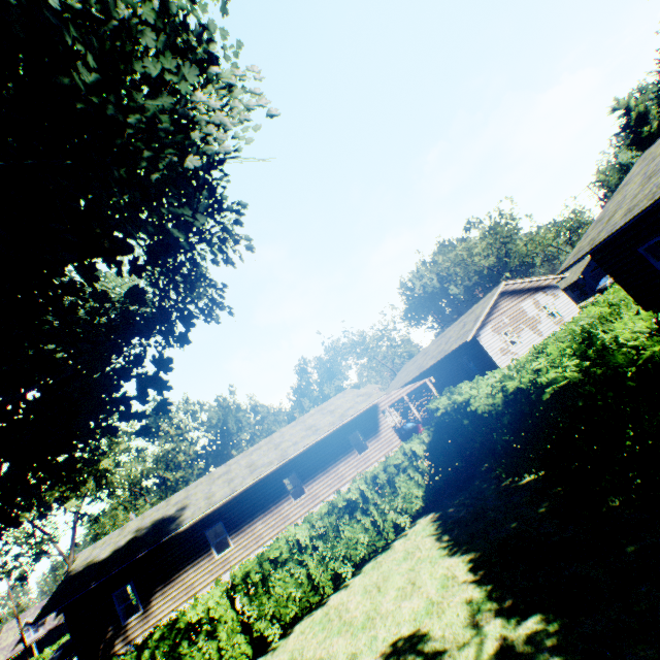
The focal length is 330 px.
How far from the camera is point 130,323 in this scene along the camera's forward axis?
11242mm

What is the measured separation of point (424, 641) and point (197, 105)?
12.7 m

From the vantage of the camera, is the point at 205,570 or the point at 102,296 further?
the point at 205,570

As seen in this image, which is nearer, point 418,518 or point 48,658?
point 418,518

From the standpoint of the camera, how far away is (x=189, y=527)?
18875 mm

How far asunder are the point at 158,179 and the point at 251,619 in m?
11.8

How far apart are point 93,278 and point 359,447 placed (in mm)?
26672

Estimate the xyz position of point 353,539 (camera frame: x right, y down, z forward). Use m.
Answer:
(0.76, 6.89, 10.83)

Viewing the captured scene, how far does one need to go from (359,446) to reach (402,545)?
2115cm

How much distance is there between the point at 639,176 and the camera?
12445 millimetres

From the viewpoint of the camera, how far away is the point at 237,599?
1650 centimetres

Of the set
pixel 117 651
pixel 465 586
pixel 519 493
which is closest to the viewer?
pixel 465 586

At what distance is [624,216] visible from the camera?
35.2 feet

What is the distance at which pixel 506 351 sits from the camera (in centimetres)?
2444

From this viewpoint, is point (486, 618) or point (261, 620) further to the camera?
point (261, 620)

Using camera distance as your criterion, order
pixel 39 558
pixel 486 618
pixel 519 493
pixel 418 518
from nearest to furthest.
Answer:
1. pixel 486 618
2. pixel 519 493
3. pixel 418 518
4. pixel 39 558

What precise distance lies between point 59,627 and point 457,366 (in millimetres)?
70157

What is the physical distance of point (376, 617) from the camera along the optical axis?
780 cm

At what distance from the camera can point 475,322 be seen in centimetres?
2469

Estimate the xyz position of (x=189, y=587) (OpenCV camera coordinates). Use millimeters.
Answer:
(-7585, 13864, 17781)

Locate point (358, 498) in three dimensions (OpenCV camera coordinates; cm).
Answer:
(99, 586, 1147)

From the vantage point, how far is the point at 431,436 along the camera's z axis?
12.7m

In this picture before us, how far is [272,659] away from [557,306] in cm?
2923
